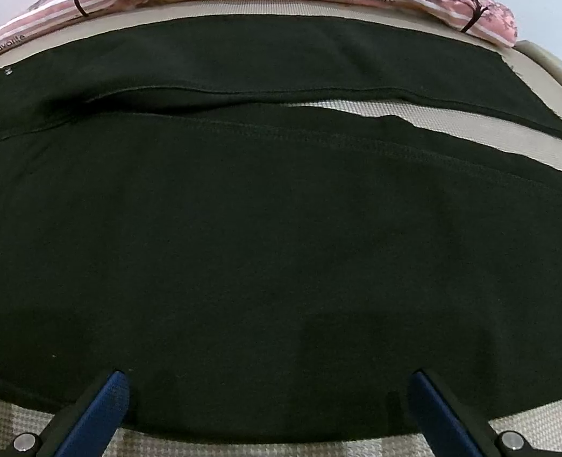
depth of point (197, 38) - 29.4 cm
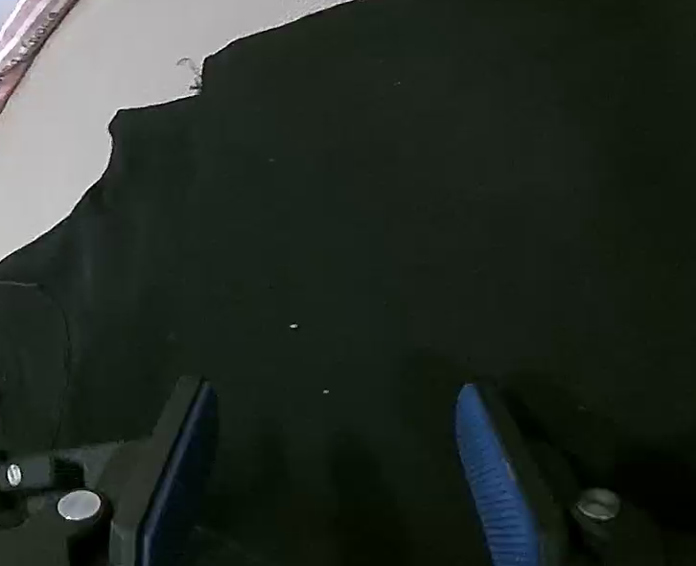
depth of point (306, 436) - 16.7 cm
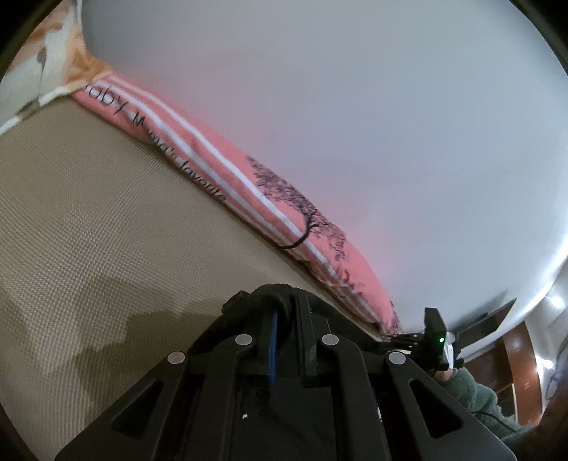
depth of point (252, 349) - 7.5 cm
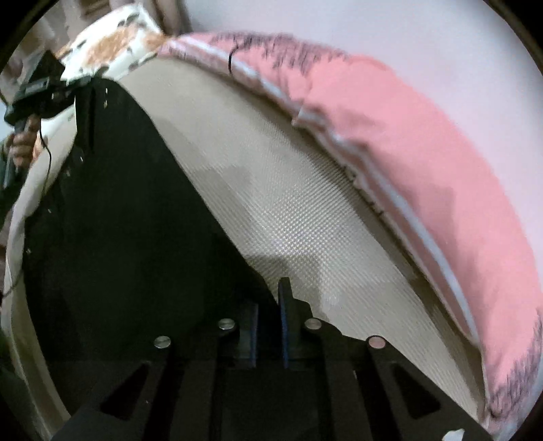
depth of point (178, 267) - 13.2 cm
